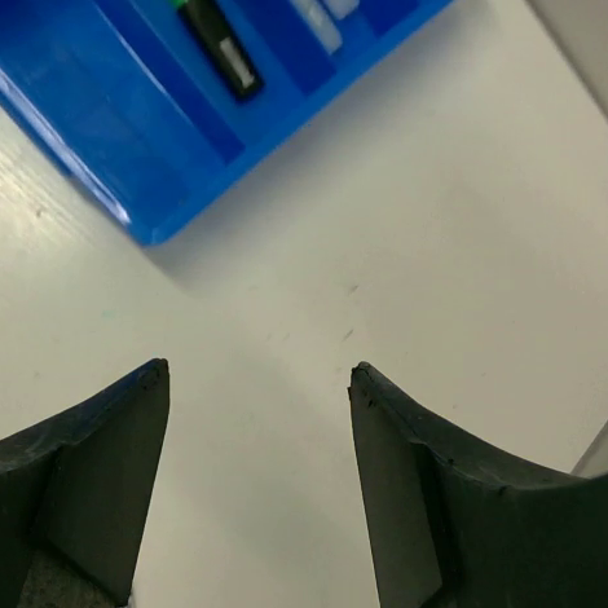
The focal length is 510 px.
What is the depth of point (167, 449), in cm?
37.0
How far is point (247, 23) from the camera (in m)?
0.37
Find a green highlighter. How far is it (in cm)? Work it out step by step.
Position in the image: (242, 78)
Edge pixels: (204, 54), (234, 33)
Span in the image = sqrt((234 - 204)**2 + (54 - 33)**2) = 37 px
Physical span ~ 2.5 cm
Distance = focal length * physical span / span in the image = 510 * 2.5 / 37 = 34.5 cm
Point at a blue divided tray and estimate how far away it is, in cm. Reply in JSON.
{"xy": [106, 80], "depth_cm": 34.3}
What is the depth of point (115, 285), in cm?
35.4
